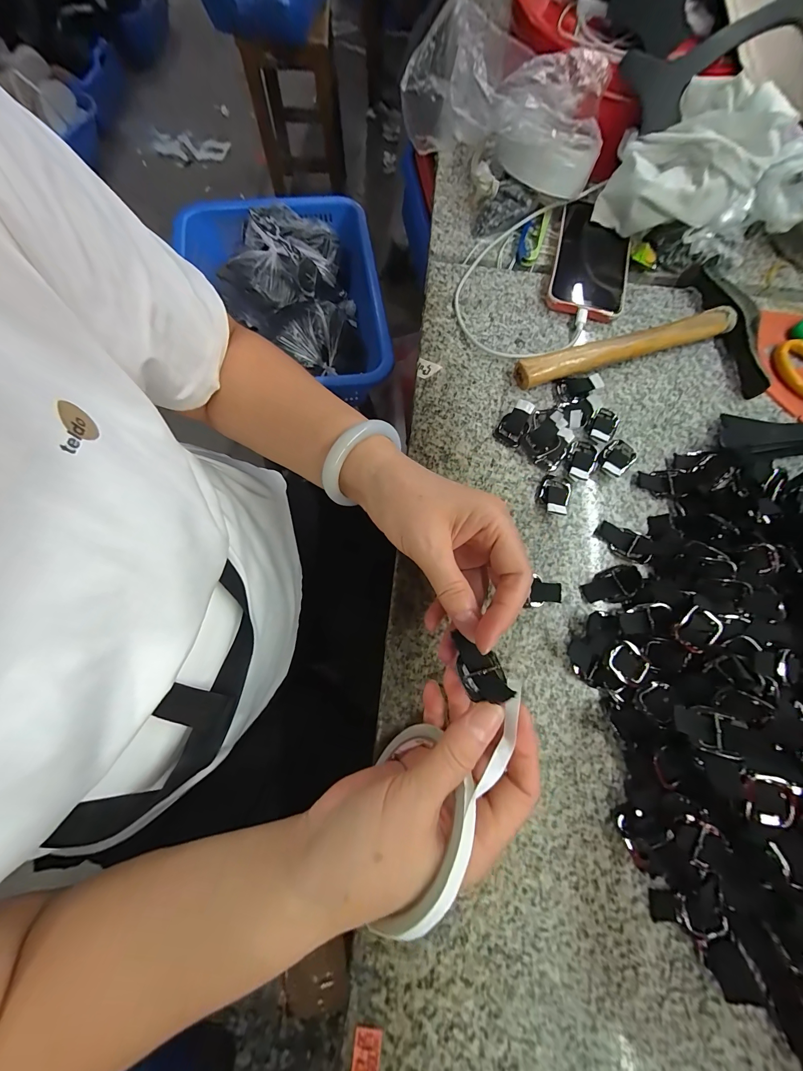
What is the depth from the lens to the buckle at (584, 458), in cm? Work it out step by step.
Edge pixels: (586, 440), (577, 480)
Physical size parallel to the image plane ~ 3.5 cm
Size in the image = sqrt((586 - 577)**2 + (480 - 440)**2) = 41 px
Focal length ~ 350 px
Depth = focal length * physical size / size in the image = 350 * 3.5 / 41 = 29.9 cm
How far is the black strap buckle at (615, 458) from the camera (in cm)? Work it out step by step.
Edge pixels: (629, 445), (602, 472)
Physical size parallel to the image plane ~ 3.3 cm
Size in the image = sqrt((629 - 602)**2 + (472 - 445)**2) = 38 px
Depth = focal length * physical size / size in the image = 350 * 3.3 / 38 = 30.4 cm
